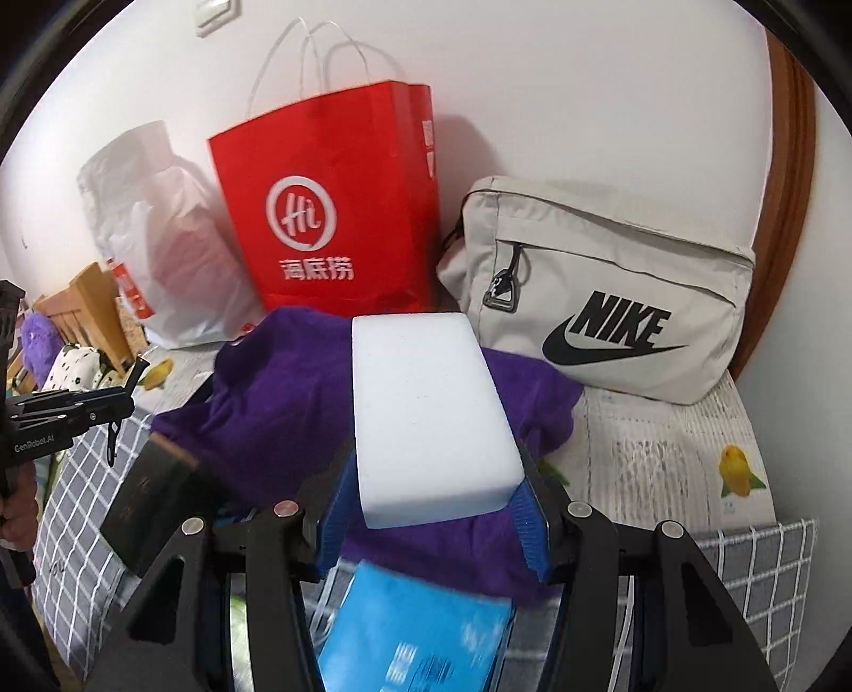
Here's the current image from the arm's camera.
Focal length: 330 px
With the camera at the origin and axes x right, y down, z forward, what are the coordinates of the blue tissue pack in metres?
(-0.016, 0.137, 0.122)
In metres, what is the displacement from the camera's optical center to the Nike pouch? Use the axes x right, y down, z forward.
(0.144, -0.069, 0.253)
